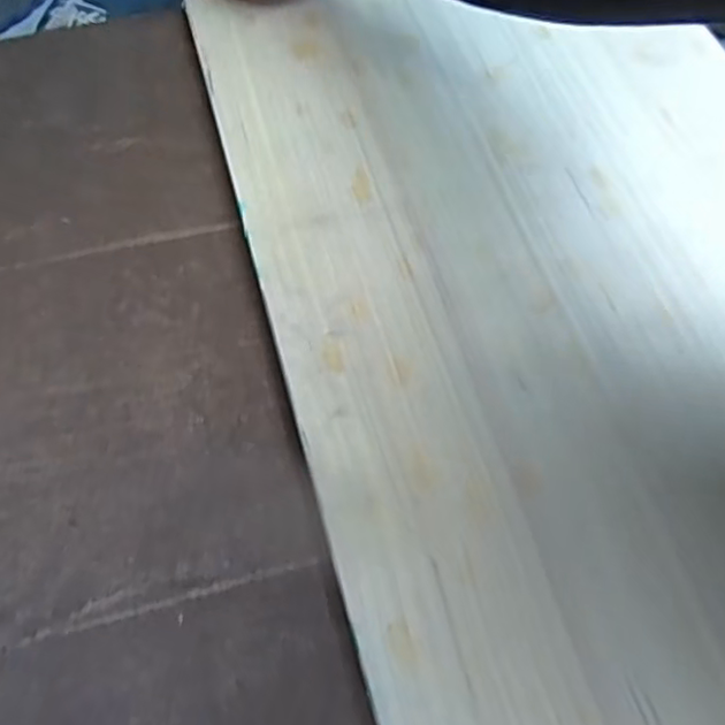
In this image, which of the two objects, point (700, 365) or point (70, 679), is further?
point (700, 365)

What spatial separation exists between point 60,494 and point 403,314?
0.739ft

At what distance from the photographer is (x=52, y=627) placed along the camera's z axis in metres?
0.364

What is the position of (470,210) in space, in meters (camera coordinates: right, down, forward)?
(0.071, -0.102, 0.479)

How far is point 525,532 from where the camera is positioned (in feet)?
1.271

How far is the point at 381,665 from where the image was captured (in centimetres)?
35.4

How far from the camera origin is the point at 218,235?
479mm

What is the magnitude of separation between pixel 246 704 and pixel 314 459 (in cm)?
12.6

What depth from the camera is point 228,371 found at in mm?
434

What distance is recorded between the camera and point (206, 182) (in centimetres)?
50.0

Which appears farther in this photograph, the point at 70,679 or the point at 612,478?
the point at 612,478

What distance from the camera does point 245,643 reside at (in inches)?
14.46

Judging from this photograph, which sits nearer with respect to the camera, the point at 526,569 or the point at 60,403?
the point at 526,569

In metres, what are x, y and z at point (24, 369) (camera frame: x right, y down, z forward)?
(-0.207, 0.005, 0.425)

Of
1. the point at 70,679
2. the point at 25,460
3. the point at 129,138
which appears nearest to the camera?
the point at 70,679

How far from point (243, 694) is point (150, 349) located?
0.205 m

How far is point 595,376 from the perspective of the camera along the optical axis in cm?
43.1

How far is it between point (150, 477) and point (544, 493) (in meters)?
0.220

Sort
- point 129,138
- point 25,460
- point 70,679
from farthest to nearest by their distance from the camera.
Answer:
1. point 129,138
2. point 25,460
3. point 70,679

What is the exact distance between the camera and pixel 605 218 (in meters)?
0.481

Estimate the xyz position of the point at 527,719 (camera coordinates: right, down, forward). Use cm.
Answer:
(7.7, 16.8, 34.7)

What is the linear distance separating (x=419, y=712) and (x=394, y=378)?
174mm

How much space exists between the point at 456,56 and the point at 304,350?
10.87 inches
